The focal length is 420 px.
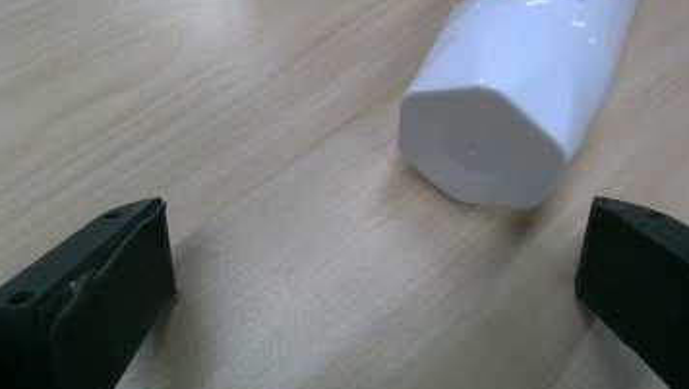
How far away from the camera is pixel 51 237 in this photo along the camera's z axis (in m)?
0.10

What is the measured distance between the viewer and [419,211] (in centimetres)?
10.9

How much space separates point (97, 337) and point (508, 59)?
8.3cm

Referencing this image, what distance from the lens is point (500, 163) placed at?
0.09 m

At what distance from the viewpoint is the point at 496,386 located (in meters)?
0.09

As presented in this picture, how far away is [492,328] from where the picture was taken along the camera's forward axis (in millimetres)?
98

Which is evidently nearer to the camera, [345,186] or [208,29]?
[345,186]

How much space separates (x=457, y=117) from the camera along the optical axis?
0.272 feet

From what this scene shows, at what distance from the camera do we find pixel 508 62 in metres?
0.08

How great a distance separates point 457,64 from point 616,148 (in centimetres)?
6.8

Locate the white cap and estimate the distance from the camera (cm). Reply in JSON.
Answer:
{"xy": [488, 144], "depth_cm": 8.4}

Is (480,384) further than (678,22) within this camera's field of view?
No

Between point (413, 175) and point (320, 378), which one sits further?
point (413, 175)

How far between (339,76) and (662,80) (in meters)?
0.10

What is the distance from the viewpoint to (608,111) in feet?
0.41

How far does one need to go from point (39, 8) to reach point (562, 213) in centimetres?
17.3

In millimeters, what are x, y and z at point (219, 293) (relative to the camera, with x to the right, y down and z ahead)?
(-30, 23, 99)

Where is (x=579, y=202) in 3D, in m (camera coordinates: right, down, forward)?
(0.062, 0.002, 0.112)
